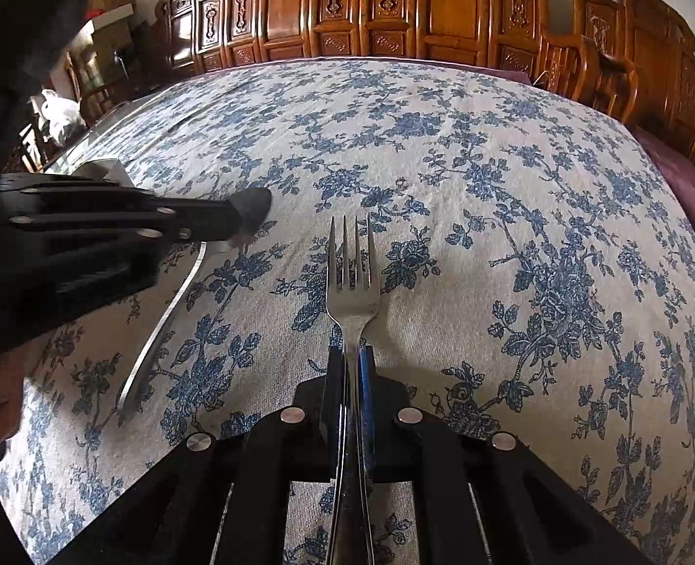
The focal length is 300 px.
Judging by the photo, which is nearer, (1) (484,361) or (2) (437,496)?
(2) (437,496)

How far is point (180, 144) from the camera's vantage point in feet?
0.994

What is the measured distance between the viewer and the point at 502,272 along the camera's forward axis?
15.1 centimetres

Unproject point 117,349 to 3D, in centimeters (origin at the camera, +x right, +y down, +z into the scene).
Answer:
(-14.2, 4.1, 14.3)

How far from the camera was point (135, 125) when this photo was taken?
1.434 feet

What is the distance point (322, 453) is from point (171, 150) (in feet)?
1.220

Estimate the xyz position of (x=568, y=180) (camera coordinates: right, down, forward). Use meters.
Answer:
(0.194, -0.090, 0.201)

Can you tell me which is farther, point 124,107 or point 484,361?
point 124,107

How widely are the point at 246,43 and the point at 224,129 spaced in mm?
1225

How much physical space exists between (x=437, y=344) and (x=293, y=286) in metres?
0.079

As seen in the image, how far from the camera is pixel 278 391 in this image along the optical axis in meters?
0.125

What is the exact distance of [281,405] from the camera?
0.121 meters

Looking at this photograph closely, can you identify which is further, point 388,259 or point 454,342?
point 388,259

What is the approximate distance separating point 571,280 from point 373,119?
9.28 inches

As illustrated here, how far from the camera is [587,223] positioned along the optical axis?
16.7cm

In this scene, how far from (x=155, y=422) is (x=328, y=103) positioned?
1.158 feet

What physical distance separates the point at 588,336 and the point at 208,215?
204 mm

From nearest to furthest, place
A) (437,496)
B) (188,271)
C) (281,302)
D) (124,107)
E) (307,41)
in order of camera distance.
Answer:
(437,496) → (281,302) → (188,271) → (124,107) → (307,41)

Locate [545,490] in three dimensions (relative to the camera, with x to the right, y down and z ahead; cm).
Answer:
(4.5, 4.8, 4.5)

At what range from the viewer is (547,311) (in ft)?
0.441

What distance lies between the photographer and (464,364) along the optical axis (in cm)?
12.5

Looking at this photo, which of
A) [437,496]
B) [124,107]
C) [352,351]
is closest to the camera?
[437,496]

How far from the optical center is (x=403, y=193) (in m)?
0.197
